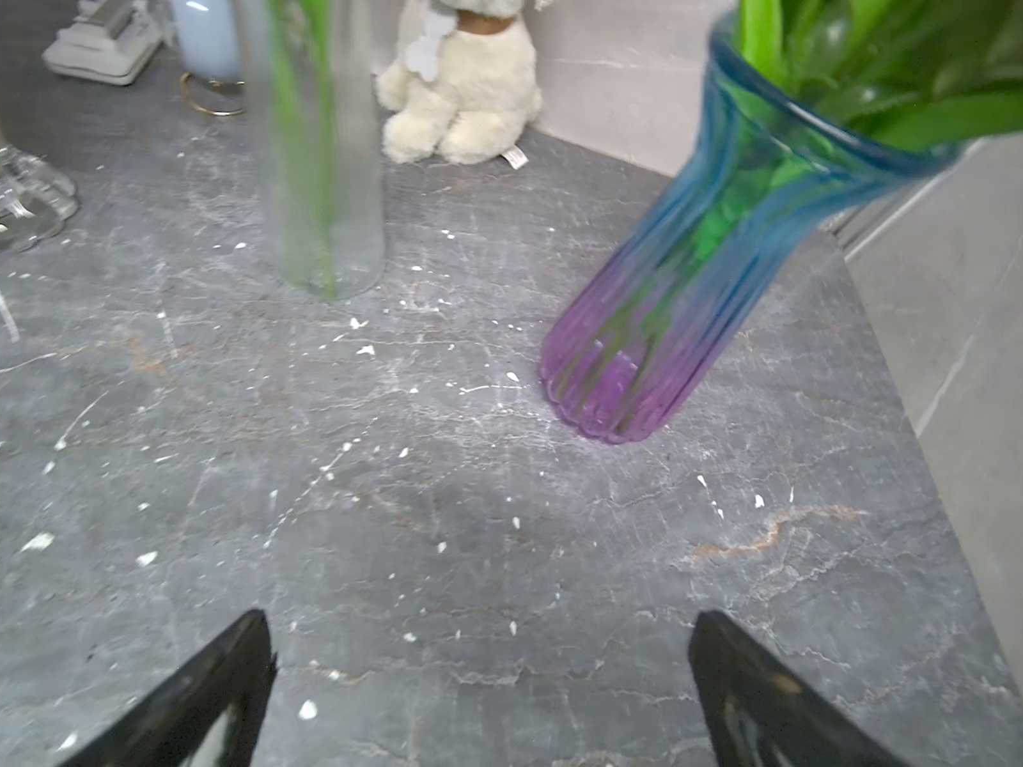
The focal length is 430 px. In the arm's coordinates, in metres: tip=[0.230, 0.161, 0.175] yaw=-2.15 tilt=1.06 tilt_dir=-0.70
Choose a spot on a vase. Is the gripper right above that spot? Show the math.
Vase: pixel (775, 169)
Spot straight below the gripper: (424, 662)
Gap right in the picture ≈ 0.097 m
Gap up in the picture ≈ 0.140 m
Picture right, in the arm's axes = (cos(yaw), sin(yaw)) = (cos(-2.15), sin(-2.15)) = (-0.547, -0.837)
Picture up, in the arm's axes = (-sin(yaw), cos(yaw)) = (0.837, -0.547)
Move = gap right × picture right + gap up × picture up = 0.097 × (-0.547, -0.837) + 0.140 × (0.837, -0.547) = (0.064, -0.158) m
Goal = tip + move = (0.230, 0.161) + (0.064, -0.158) = (0.294, 0.003) m
Distance to move = √(0.064² + (-0.158)²) = 0.170 m
Lined up (within 0.02 m)? 0.170 ≥ 0.02, so no
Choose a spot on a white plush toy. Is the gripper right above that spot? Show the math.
White plush toy: pixel (460, 89)
Spot straight below the gripper: (424, 662)
Gap right in the picture ≈ -0.015 m (measured in the arm's xy plane; from this camera angle, the point appears right of the landing spot)
Gap up in the picture ≈ 0.408 m
Picture right, in the arm's axes = (cos(yaw), sin(yaw)) = (cos(-2.15), sin(-2.15)) = (-0.547, -0.837)
Picture up, in the arm's axes = (-sin(yaw), cos(yaw)) = (0.837, -0.547)
Move = gap right × picture right + gap up × picture up = -0.015 × (-0.547, -0.837) + 0.408 × (0.837, -0.547) = (0.350, -0.211) m
Goal = tip + move = (0.230, 0.161) + (0.350, -0.211) = (0.580, -0.050) m
Distance to move = √(0.350² + (-0.211)²) = 0.409 m
Lined up (within 0.02 m)? 0.409 ≥ 0.02, so no
